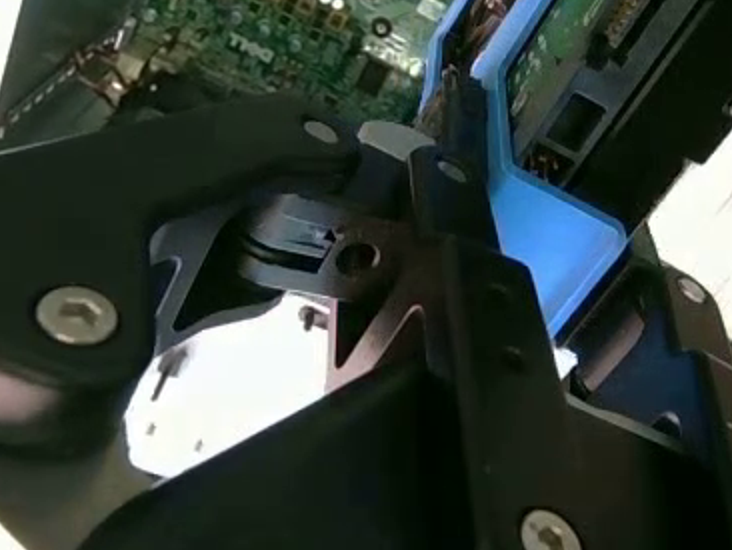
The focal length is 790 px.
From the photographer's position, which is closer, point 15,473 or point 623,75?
point 15,473

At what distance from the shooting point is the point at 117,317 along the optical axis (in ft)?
0.239

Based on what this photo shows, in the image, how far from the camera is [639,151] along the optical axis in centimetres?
12.9

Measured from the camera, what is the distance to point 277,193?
101 millimetres

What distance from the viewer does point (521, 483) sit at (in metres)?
0.069

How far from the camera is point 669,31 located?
118 mm

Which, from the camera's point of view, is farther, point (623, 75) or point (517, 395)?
point (623, 75)

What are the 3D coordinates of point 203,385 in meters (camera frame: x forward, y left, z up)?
(0.641, 0.124, -0.084)

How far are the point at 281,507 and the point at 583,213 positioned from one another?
0.247 feet

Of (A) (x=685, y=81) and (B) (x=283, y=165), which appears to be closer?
(B) (x=283, y=165)

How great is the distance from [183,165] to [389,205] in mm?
30

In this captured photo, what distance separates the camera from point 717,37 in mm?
116

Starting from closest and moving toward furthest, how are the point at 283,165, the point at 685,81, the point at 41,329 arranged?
the point at 41,329 < the point at 283,165 < the point at 685,81

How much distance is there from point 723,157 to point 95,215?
1.557 ft

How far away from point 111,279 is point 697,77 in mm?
94

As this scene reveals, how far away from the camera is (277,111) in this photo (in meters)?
0.109

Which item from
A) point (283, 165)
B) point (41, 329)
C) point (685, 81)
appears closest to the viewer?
point (41, 329)

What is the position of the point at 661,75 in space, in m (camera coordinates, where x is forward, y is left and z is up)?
(0.121, -0.048, 0.032)

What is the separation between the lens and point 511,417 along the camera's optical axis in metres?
0.075

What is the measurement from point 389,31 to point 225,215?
1.211ft

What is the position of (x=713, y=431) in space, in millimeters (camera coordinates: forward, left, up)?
(88, -40, -18)

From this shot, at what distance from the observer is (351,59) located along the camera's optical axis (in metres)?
0.454
